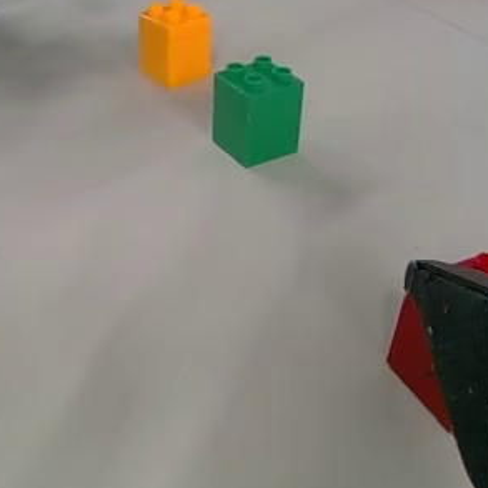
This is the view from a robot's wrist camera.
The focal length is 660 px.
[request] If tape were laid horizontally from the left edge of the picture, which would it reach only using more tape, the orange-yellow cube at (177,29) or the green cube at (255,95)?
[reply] The green cube
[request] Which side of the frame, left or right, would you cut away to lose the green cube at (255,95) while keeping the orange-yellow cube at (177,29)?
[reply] Right
